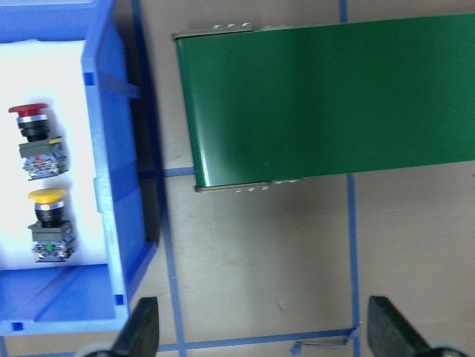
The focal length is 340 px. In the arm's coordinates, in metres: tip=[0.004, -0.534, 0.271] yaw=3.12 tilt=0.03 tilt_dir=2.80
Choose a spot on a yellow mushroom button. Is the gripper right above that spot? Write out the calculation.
Yellow mushroom button: at (47, 196)
Where the gripper would land: (243, 198)
Gap right in the image ~ -0.214 m
Gap up in the image ~ 0.017 m
Image right, in the arm's axes = (cos(yaw), sin(yaw)) = (cos(3.12), sin(3.12)) = (-1.000, 0.022)
Image up, in the arm's axes = (-sin(yaw), cos(yaw)) = (-0.022, -1.000)
Move = gap right * image right + gap up * image up = -0.214 * (-1.000, 0.022) + 0.017 * (-0.022, -1.000) = (0.214, -0.022) m
Target = tip + move = (0.004, -0.534) + (0.214, -0.022) = (0.218, -0.556) m
Length of the move = sqrt(0.214**2 + (-0.022)**2) = 0.215 m
Lined up (within 0.02 m)? 0.215 >= 0.02, so no
